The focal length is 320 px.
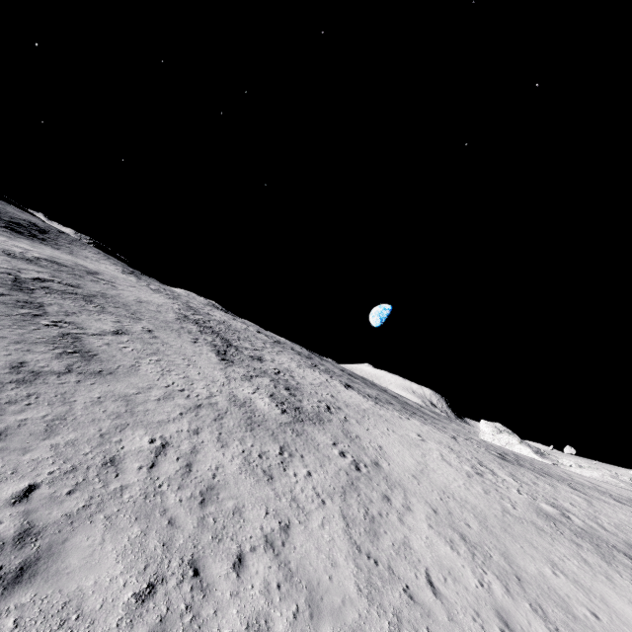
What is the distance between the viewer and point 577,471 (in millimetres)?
51062

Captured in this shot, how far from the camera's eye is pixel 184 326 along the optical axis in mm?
32656

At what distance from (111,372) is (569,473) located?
145 feet

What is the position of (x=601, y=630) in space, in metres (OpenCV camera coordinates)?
(8.81, 9.69, 9.73)

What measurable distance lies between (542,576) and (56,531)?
50.6ft

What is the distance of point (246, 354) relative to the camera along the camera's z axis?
32.8m

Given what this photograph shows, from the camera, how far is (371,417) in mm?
26766

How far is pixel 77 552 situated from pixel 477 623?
10.1 m

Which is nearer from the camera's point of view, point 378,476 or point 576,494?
point 378,476

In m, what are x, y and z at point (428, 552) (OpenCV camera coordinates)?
(3.80, 8.02, 10.72)

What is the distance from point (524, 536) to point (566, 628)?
5056 mm

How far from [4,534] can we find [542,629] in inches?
542

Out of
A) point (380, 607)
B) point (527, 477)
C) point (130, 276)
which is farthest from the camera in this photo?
point (130, 276)

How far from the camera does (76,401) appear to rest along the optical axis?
11.5 m

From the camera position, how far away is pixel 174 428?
489 inches

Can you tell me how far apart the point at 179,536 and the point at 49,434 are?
5.13 m

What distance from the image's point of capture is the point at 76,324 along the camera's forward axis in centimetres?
1889

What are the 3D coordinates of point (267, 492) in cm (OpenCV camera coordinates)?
(-167, 601, 1077)

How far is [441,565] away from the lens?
10305 mm

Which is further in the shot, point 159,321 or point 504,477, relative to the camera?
point 159,321

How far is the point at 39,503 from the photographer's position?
23.7ft

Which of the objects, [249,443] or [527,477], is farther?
[527,477]

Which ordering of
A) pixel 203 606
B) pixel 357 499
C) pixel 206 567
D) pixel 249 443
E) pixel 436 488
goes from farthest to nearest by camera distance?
pixel 436 488 → pixel 249 443 → pixel 357 499 → pixel 206 567 → pixel 203 606
